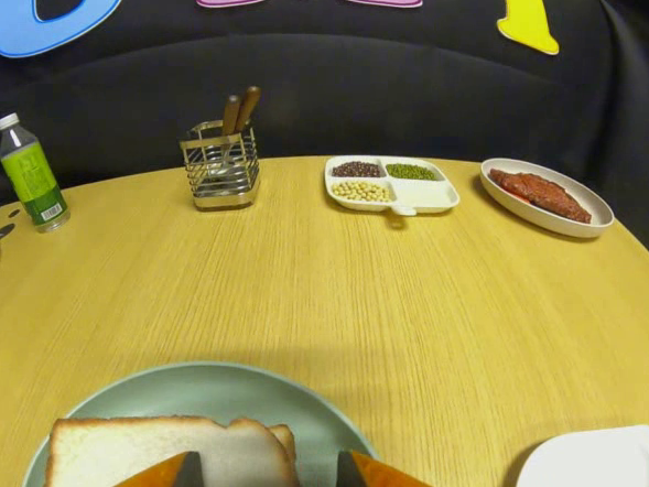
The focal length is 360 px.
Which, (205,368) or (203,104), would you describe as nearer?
(205,368)

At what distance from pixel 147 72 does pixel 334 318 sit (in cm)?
54.0

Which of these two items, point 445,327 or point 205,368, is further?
point 445,327

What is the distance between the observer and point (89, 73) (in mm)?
457

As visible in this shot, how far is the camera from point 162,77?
495 millimetres

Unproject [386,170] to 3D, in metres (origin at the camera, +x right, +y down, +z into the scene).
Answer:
(0.084, -0.115, 0.477)

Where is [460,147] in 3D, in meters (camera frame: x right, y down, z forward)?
(0.250, -0.213, 0.616)

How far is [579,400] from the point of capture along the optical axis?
0.191 m

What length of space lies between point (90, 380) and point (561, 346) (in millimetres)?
367

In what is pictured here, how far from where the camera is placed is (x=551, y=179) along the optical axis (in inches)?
19.35

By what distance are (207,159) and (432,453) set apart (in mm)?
392

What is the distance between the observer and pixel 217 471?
0.118 m

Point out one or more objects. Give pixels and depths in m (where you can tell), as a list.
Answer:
- wire utensil holder (220, 166)
- green-labelled bottle (32, 173): 0.373 m
- pale green plate (264, 391): 0.183 m

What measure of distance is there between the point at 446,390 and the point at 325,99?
51.8 centimetres

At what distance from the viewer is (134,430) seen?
0.419 feet

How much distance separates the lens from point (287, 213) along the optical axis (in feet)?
1.342

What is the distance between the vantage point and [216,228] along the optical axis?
384 mm

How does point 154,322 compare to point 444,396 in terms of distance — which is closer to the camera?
point 444,396
